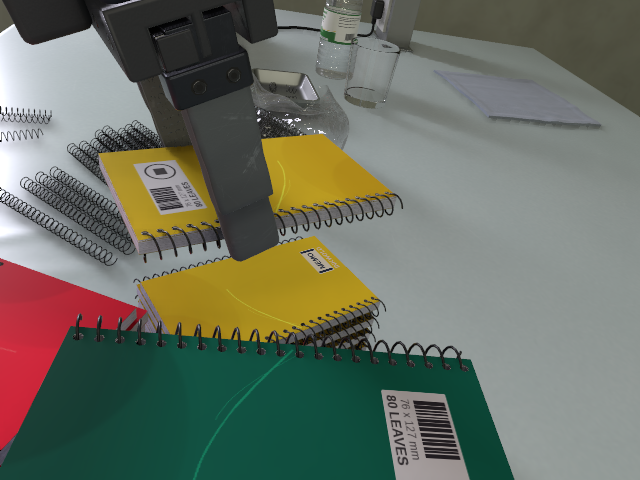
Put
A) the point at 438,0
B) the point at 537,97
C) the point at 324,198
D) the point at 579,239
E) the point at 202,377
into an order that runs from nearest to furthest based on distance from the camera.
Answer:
the point at 202,377, the point at 324,198, the point at 579,239, the point at 537,97, the point at 438,0

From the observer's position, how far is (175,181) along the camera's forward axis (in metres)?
0.235

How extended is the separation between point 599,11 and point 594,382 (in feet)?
8.290

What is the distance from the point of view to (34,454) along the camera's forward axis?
0.394ft

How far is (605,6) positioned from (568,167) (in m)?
2.090

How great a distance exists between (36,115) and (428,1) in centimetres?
204.4

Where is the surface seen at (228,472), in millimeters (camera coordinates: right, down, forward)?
(-22, 57, 124)

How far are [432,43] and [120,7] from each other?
1.285 metres

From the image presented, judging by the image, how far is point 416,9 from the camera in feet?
3.741

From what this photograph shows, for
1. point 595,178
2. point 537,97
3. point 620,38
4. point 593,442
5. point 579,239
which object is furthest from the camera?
point 620,38

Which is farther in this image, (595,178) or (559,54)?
(559,54)

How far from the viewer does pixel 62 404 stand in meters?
0.132

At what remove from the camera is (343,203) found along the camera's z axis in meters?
0.242

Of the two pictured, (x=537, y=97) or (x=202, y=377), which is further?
(x=537, y=97)

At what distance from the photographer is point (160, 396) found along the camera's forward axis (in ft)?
0.454

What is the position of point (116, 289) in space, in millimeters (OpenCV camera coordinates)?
(-161, 39, 401)

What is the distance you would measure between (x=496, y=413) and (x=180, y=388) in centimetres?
28.9

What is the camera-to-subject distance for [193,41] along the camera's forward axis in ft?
0.465

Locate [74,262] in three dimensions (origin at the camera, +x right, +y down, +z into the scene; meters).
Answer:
(-0.202, 0.019, 0.418)

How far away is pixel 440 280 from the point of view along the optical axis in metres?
0.481

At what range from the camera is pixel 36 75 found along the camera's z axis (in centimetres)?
71.5

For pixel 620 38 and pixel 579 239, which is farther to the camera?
pixel 620 38

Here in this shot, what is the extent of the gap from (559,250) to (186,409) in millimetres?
523
